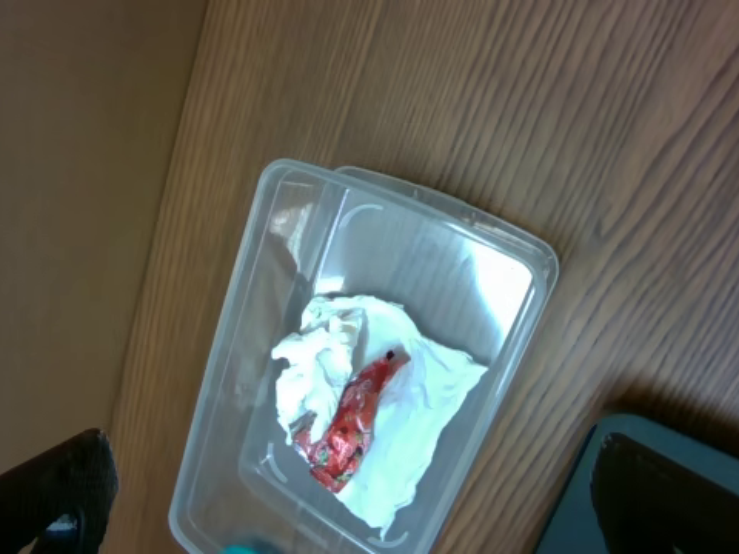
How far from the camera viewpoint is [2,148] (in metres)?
0.347

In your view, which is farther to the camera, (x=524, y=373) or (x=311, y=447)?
(x=311, y=447)

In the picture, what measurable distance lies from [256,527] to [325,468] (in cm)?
14.0

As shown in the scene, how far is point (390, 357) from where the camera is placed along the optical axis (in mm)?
386

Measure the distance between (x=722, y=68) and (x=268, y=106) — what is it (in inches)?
12.59

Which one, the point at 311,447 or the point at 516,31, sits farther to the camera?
the point at 311,447

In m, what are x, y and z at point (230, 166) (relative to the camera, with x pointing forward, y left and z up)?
(0.449, 0.127, 0.100)

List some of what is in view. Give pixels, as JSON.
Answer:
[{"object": "clear tub", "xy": [481, 263]}]

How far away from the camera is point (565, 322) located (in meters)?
0.347

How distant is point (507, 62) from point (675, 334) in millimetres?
209

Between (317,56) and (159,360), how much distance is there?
0.345 m

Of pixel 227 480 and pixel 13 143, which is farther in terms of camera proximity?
pixel 227 480

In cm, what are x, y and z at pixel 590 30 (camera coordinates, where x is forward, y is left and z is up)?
(31.8, -13.9, 15.6)

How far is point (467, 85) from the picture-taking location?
1.159 feet

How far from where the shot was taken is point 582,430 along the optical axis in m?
0.352

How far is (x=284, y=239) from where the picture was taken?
389 mm

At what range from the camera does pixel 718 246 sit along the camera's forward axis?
306 mm

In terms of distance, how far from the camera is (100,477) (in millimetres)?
89
